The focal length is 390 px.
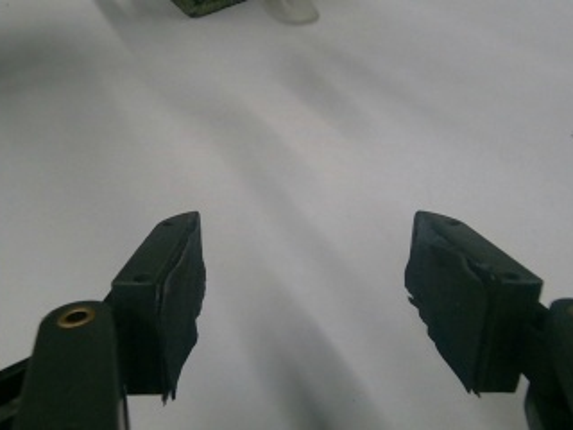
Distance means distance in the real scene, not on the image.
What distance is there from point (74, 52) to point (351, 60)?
210 millimetres

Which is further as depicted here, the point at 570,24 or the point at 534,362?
the point at 570,24

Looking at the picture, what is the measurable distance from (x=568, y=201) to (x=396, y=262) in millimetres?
83

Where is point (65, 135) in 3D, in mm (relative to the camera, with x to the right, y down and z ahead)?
(-133, -48, 229)

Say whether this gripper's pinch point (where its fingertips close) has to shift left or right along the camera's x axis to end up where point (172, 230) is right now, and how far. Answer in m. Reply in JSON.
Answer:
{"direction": "left", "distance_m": 0.031}

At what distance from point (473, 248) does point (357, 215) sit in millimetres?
96

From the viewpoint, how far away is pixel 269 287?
15.6 cm

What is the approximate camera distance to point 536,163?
186mm

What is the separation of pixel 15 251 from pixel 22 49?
0.697ft

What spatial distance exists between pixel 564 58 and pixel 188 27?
25.7cm

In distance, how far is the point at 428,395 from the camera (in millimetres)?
128

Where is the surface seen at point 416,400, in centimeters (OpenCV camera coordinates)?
(4.2, 6.0, 12.7)

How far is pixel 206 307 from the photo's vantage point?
15.2 cm

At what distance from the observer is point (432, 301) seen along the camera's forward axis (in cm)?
9.0

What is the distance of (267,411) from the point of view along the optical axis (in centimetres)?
12.8

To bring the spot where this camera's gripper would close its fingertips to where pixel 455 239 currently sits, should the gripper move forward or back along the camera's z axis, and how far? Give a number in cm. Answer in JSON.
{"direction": "back", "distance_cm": 2.9}

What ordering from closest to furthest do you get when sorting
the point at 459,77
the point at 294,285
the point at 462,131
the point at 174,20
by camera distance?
the point at 294,285
the point at 462,131
the point at 459,77
the point at 174,20

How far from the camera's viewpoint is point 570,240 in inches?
6.28

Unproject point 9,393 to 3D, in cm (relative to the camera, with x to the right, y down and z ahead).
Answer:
(-4.4, 2.8, 6.0)

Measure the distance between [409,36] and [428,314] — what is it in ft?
0.761

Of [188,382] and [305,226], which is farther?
[305,226]

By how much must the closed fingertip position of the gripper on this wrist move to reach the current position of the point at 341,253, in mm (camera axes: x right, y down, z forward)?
(18, 10, 51)

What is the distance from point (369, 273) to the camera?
15.7 centimetres

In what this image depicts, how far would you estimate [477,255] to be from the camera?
77 mm

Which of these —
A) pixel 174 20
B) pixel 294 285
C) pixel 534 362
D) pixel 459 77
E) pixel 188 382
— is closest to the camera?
pixel 534 362

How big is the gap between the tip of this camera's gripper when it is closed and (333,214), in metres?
0.066

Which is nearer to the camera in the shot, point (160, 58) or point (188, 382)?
point (188, 382)
